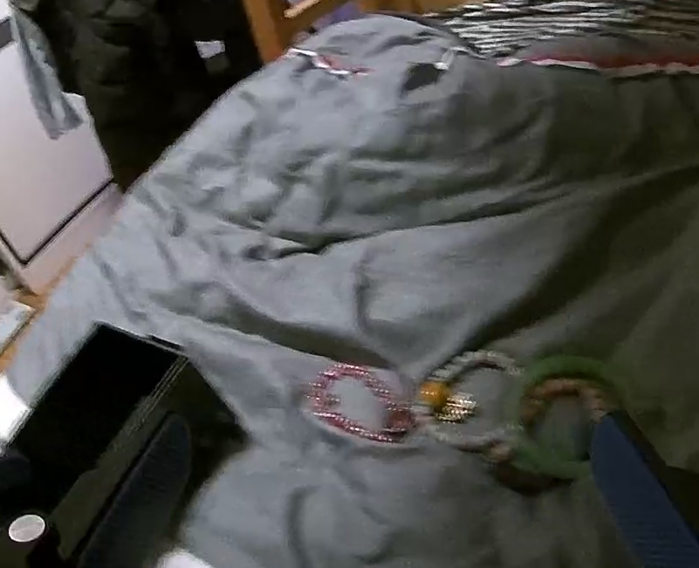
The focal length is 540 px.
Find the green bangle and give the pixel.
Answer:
(558,418)

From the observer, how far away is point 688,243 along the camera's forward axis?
29.8 cm

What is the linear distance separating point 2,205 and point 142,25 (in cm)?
108.2

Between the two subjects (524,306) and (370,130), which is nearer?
(524,306)

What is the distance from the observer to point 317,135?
1.427 feet

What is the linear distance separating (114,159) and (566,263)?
57.15 inches

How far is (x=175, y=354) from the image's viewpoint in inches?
13.27

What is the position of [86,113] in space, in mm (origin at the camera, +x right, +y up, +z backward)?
(-811, 511, -1453)

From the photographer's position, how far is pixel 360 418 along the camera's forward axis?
31.8cm

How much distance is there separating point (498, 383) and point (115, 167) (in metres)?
1.468

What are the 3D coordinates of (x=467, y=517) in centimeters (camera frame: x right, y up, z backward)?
(5.8, -11.9, -25.2)

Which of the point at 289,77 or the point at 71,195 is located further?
the point at 71,195

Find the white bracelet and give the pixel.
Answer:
[479, 401]

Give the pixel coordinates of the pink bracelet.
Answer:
[361, 401]

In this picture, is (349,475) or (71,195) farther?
(71,195)

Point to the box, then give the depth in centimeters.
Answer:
(104, 401), 39.4 centimeters

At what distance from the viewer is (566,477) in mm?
249

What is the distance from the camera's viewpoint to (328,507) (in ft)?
0.920

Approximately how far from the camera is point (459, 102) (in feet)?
1.255

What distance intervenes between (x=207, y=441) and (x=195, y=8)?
3.613 feet

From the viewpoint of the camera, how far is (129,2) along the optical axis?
45.05 inches
